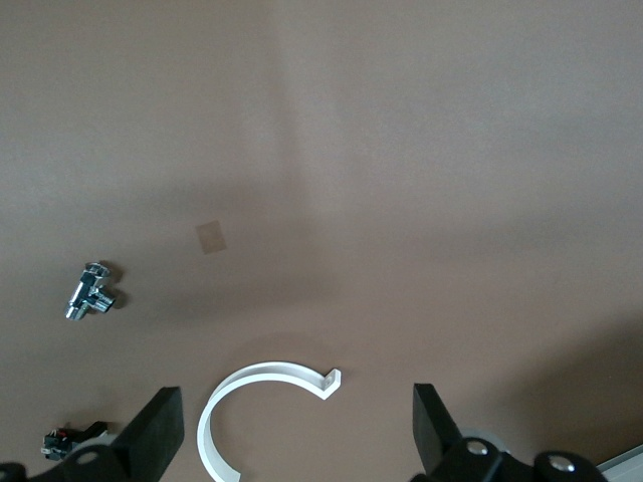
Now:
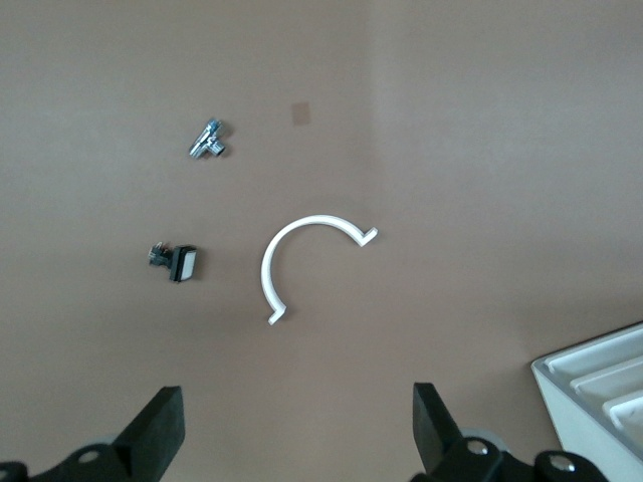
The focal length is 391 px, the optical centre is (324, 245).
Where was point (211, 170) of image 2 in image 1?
[102, 328]
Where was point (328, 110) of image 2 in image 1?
[247, 229]
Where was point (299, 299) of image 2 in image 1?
[256, 462]
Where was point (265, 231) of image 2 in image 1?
[195, 390]
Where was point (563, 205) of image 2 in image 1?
[576, 302]
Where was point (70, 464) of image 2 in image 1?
on the gripper
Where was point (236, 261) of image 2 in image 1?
hidden
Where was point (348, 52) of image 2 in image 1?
[261, 146]
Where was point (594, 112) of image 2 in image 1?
[607, 181]
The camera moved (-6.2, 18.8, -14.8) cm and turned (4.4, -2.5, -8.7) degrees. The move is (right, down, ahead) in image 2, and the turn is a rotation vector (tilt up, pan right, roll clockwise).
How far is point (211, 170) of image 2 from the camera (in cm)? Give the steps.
Same point in image 1: (102, 328)
Lens distortion: small
Without the rotation = (102, 328) rotated by (-4.4, 2.5, 8.7) degrees = (109, 324)
Disparity in y = 324 - 170 = 154 px
Pixels from centre = 324 - 245 = 79 px
Depth = (focal length × move down - pixels from centre × move ahead) / disparity = (391 × 18.8 - 79 × (-14.8)) / 154 = (7350.8 - (-1169.2)) / 154 = 8520 / 154 = 55.3 cm
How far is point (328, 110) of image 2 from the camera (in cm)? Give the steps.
Same point in image 1: (247, 229)
Lens distortion: small
Without the rotation = (247, 229) rotated by (-4.4, 2.5, 8.7) degrees = (266, 249)
Disparity in y = 249 - 110 = 139 px
Pixels from centre = 249 - 245 = 4 px
Depth = (focal length × move down - pixels from centre × move ahead) / disparity = (391 × 18.8 - 4 × (-14.8)) / 139 = (7350.8 - (-59.2)) / 139 = 7410 / 139 = 53.3 cm
